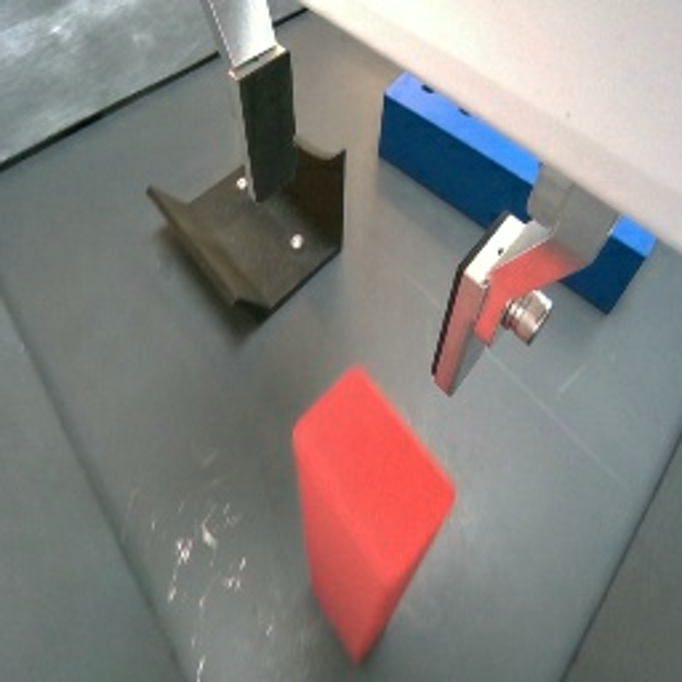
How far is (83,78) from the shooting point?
1.379 feet

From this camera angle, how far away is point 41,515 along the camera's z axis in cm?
22.1

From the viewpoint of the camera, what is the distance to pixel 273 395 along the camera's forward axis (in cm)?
29.1

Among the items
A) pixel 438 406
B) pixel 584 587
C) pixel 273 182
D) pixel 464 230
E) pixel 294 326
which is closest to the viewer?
pixel 273 182

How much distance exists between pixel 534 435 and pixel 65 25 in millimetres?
512

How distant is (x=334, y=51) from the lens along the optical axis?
49.4cm

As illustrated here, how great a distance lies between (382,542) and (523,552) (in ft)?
0.609

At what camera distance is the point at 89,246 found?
1.156ft

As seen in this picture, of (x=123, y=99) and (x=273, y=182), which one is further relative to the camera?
(x=123, y=99)

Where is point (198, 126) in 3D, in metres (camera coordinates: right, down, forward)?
(-0.139, -0.166, 0.427)

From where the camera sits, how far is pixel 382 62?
0.483m

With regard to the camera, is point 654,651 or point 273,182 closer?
point 273,182

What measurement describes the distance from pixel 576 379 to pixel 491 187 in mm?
132

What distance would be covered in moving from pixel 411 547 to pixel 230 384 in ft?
0.703

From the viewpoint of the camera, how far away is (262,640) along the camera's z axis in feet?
0.740

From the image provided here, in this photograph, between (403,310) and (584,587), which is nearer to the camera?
(584,587)

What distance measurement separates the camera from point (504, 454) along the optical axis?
0.274 m

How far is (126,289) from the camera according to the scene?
33.2cm

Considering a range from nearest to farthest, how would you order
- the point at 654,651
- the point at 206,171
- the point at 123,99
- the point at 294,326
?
the point at 654,651
the point at 294,326
the point at 206,171
the point at 123,99

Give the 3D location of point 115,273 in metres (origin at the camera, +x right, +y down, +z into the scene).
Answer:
(-0.178, -0.042, 0.339)

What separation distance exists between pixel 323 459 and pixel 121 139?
16.23 inches

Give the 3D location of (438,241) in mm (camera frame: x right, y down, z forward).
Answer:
(90, -65, 358)

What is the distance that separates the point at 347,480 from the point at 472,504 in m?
0.179
